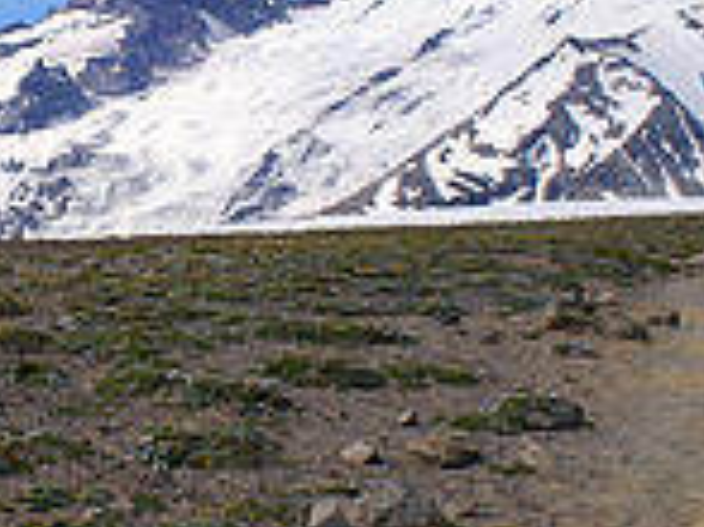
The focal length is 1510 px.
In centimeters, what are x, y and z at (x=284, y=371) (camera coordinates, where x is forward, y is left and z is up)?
(3477, 127, -236)

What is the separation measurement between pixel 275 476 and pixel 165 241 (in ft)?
180

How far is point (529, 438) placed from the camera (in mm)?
29867

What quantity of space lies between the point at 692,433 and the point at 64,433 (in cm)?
1199

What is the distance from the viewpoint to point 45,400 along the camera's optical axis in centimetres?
3156

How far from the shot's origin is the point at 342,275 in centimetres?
5351

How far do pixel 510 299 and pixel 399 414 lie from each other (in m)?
15.6

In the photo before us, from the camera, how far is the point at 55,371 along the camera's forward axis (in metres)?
34.3

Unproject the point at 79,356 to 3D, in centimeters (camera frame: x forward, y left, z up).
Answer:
(3627, 577, -203)

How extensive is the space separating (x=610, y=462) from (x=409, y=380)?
22.2 feet

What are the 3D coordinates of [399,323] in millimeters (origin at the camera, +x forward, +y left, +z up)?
(42918, -1489, -1669)

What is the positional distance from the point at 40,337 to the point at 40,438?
9.97m

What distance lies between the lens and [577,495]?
26.8 metres

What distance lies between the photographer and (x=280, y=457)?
2791 centimetres

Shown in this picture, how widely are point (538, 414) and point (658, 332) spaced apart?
1183 centimetres

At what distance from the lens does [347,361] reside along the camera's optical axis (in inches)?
1417

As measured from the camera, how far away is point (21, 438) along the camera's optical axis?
28093 mm

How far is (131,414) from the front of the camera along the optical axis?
3072cm
